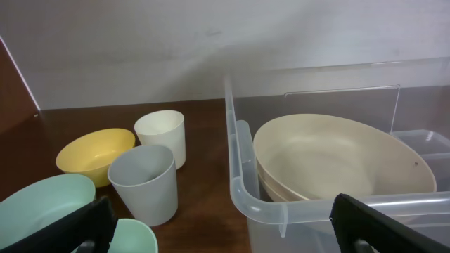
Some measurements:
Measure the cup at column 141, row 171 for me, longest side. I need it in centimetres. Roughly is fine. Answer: Roughly 10 cm at its longest.
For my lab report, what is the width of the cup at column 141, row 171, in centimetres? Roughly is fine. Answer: Looks like 7 cm.
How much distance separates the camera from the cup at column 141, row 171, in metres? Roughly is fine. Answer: Close to 0.30 m.
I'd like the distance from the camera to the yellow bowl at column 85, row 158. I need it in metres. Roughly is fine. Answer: 0.40 m.
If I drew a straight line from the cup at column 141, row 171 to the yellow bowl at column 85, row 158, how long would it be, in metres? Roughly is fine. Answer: Around 0.17 m, point to point.
